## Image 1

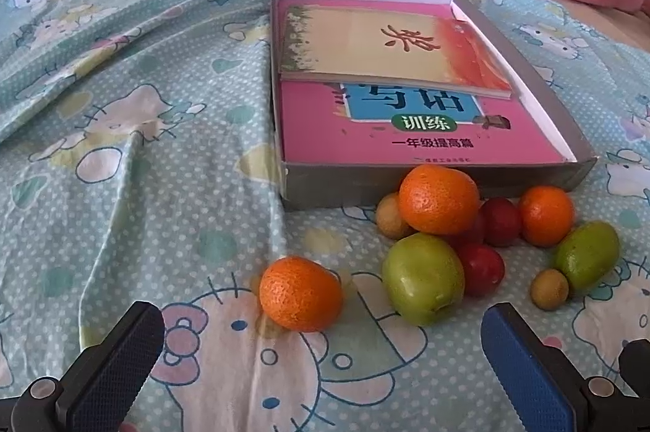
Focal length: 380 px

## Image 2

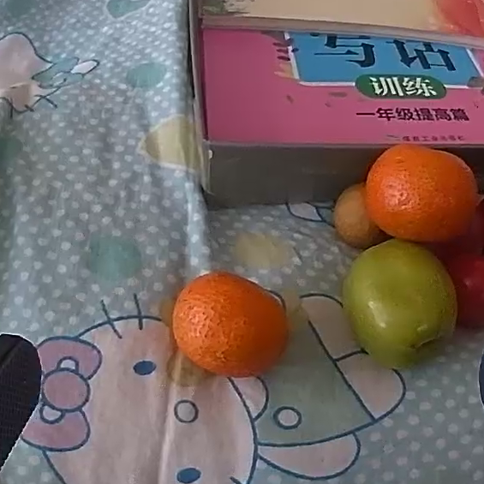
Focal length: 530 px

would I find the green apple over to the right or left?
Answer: Right
